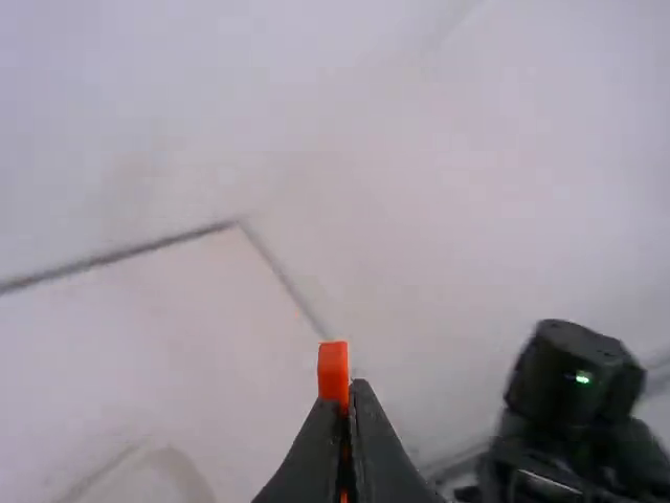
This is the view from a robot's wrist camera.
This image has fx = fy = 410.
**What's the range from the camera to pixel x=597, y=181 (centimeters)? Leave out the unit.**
77.9

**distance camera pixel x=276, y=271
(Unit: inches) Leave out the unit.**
39.8

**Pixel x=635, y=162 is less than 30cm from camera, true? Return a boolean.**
false

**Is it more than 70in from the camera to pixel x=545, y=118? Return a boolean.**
false

